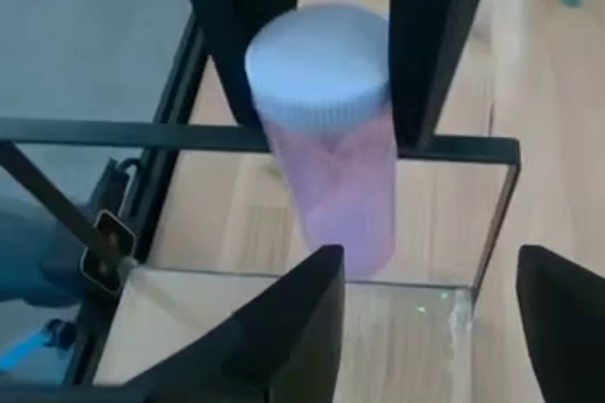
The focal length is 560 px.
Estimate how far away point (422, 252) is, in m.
0.369
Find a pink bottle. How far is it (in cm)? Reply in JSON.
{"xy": [319, 50], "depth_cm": 9.5}
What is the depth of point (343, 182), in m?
0.108
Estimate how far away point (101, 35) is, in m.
1.579
